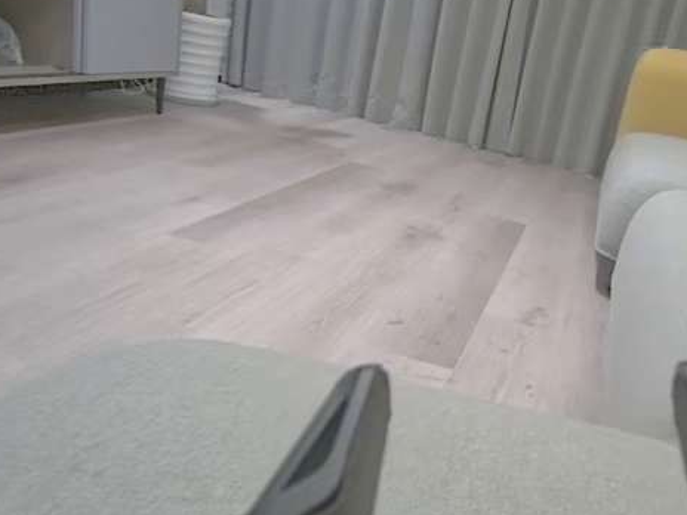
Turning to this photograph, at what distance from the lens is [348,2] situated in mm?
3737

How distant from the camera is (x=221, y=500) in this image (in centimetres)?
31.7

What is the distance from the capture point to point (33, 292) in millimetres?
1382

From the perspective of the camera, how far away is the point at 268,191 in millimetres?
2211

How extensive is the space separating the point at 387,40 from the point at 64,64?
165.5cm

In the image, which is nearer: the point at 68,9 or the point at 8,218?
the point at 8,218

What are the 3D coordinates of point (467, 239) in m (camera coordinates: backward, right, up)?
(-2.085, 0.353, 0.056)

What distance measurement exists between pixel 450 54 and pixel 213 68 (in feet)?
3.655

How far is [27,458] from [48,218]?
1.478 meters

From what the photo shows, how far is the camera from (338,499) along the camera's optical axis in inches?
3.15

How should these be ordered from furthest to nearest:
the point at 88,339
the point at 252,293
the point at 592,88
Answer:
1. the point at 592,88
2. the point at 252,293
3. the point at 88,339

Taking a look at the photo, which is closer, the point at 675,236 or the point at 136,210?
the point at 675,236

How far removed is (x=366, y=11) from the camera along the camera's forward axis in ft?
12.193

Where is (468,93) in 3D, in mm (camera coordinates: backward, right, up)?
(-3644, 621, 815)

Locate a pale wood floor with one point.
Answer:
[22,222]

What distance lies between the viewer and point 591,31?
3383mm

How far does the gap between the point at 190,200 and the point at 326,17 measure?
2066 mm

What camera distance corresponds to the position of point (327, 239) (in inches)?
74.50
